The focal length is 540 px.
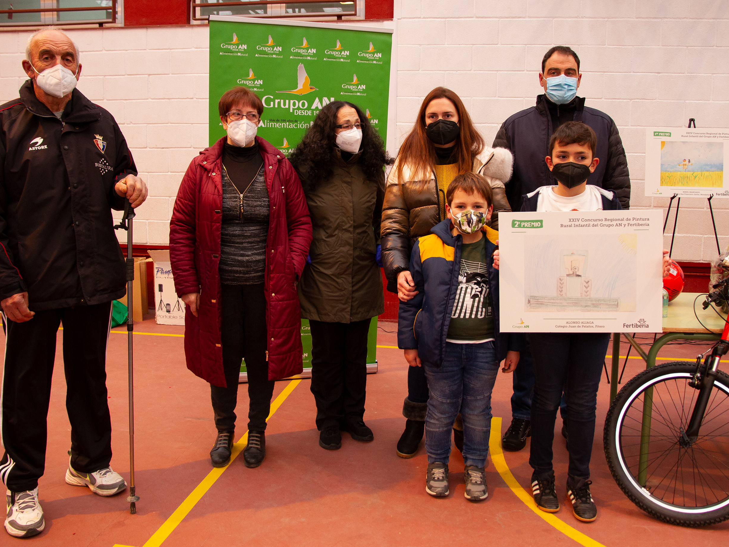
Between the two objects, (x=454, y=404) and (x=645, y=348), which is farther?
(x=645, y=348)

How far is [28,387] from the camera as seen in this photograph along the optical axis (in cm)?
227

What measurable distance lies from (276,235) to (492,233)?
1.07 metres

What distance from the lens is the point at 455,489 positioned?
2.67 meters

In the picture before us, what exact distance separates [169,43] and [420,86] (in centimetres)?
290

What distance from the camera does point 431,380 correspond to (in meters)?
2.55

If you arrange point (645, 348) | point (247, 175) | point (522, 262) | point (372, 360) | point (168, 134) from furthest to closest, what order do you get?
point (168, 134)
point (645, 348)
point (372, 360)
point (247, 175)
point (522, 262)

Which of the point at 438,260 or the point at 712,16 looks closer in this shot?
the point at 438,260

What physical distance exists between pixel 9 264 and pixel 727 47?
645cm

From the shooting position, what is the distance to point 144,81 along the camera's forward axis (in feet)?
20.4

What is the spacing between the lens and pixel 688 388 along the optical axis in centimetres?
435

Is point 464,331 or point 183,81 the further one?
point 183,81

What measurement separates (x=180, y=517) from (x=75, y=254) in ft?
4.10

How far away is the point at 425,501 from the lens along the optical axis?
101 inches

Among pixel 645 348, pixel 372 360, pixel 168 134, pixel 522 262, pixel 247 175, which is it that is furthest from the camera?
pixel 168 134

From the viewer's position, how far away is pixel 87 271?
2.31m

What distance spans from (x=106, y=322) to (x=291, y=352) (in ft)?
2.95

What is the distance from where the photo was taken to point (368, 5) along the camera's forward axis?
5.80 m

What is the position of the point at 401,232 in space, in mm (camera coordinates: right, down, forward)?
(189, -209, 2735)

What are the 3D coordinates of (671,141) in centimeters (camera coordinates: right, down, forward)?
(253, -109, 445)

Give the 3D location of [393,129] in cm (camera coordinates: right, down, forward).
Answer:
(32, -157, 586)

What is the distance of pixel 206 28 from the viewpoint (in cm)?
602

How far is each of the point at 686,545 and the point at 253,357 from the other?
2131mm
